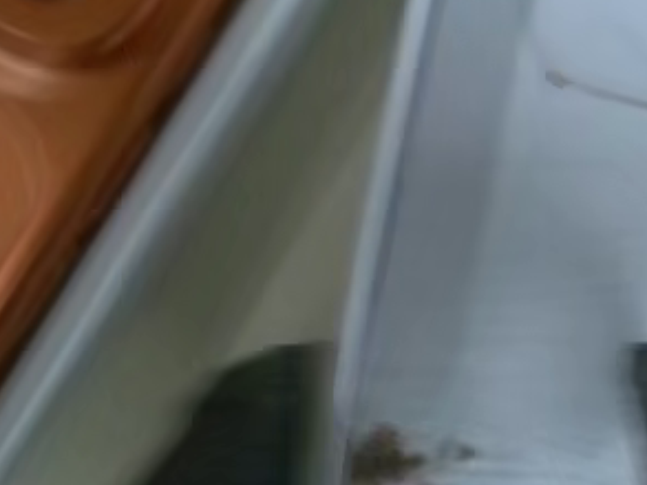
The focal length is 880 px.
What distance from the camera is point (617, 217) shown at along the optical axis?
4.10 inches

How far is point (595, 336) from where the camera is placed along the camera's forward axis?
0.10 meters

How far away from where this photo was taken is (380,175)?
104 millimetres

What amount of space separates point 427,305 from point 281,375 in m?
0.02

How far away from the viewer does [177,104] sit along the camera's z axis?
11.0 centimetres

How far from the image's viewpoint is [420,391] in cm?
10.2

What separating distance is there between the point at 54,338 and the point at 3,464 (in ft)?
0.05

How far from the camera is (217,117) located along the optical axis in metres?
0.11

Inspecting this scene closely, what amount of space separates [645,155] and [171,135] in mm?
58

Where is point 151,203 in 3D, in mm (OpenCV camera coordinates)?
(-21, -4, 109)

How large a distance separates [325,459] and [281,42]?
0.169 ft

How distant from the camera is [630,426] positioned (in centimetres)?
10.2

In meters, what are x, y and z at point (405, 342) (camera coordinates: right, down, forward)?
(0.010, 0.012, 0.103)

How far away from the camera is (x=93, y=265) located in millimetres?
108

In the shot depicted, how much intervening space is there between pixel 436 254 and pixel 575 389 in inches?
0.92

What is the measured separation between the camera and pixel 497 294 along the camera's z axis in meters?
0.10

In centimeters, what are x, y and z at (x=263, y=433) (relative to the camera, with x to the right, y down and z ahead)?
(-0.5, 1.7, 7.9)
